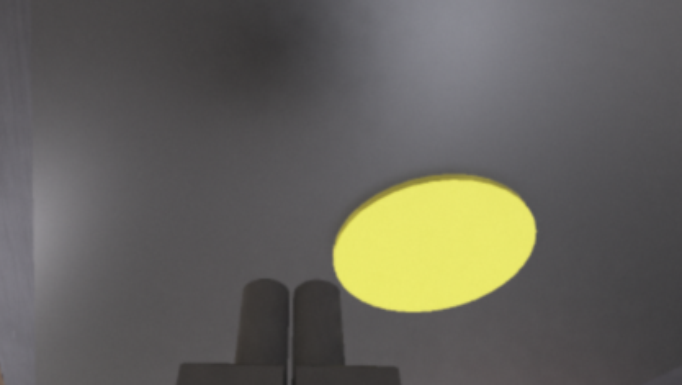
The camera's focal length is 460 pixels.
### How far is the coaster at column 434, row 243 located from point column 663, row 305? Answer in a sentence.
I get 15.4 cm.

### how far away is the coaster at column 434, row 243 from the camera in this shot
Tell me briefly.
Around 21.6 cm.

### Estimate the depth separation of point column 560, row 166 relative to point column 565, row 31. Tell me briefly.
3.8 cm behind.

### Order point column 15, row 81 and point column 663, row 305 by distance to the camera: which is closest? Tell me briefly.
Going with point column 15, row 81.

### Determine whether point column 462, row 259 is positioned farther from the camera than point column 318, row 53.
yep

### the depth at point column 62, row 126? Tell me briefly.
Around 16.5 cm.

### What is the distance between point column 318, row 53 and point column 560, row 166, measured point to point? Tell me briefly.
~11.1 cm

